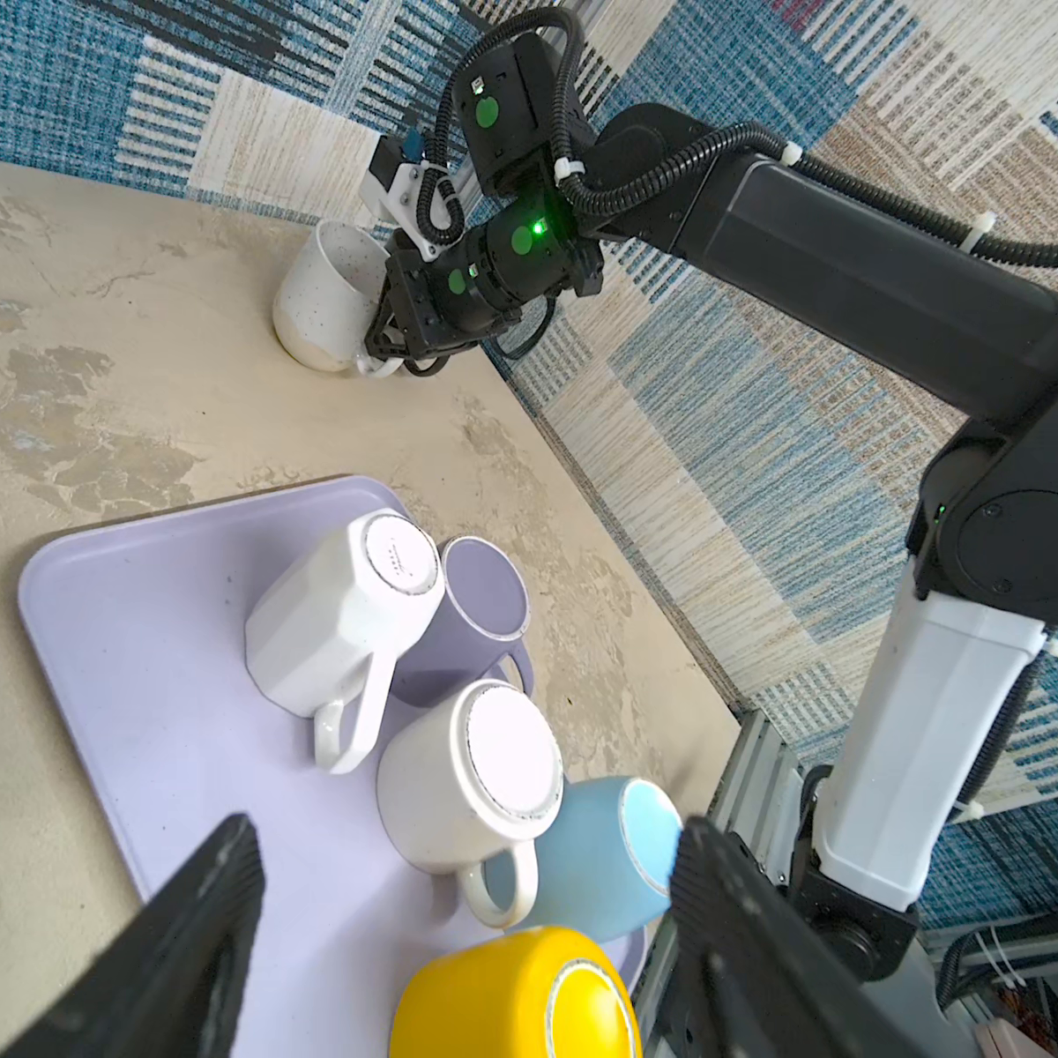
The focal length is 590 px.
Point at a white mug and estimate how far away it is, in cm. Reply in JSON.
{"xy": [345, 611], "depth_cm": 29.7}
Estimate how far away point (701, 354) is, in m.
0.682
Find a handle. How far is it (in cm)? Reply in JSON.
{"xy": [498, 916], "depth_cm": 32.0}
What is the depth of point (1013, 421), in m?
0.276
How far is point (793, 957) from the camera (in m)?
0.064
